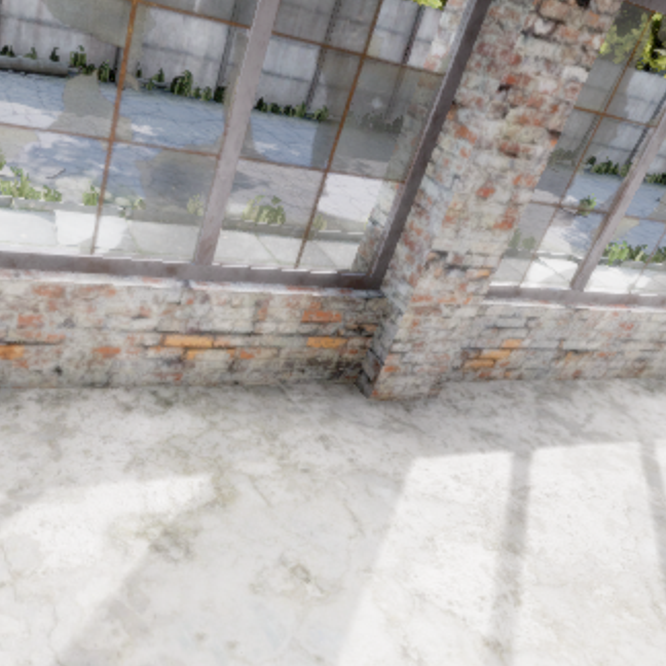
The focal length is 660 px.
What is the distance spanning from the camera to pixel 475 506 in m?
4.04

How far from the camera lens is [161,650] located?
2611 millimetres

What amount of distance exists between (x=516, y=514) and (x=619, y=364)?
8.64ft

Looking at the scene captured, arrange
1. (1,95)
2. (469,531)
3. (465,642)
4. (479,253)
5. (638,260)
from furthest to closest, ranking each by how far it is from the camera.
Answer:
(638,260) → (1,95) → (479,253) → (469,531) → (465,642)

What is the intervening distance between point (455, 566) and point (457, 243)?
185cm

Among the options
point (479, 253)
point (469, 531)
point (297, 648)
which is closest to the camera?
point (297, 648)

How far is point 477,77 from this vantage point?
375 centimetres

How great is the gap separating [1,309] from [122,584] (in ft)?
4.95

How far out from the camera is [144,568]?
289 centimetres

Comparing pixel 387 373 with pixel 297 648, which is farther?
pixel 387 373

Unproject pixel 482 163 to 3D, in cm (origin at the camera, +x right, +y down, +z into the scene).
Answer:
(84, -100, 388)

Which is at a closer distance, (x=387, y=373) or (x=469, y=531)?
(x=469, y=531)

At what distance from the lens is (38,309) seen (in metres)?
3.33

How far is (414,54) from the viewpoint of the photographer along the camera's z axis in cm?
2011

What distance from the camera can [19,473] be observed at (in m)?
3.07

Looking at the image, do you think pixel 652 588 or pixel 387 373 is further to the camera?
pixel 387 373

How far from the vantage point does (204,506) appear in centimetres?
331

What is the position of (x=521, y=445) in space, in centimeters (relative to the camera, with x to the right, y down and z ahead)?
(126, 74, 479)

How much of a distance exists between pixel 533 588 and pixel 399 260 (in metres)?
2.00

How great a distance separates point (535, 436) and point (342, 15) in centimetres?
1675

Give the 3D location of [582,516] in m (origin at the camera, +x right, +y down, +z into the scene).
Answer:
(1.48, 1.09, 4.31)

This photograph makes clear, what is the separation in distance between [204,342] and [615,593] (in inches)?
103

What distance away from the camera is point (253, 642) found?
2790 millimetres
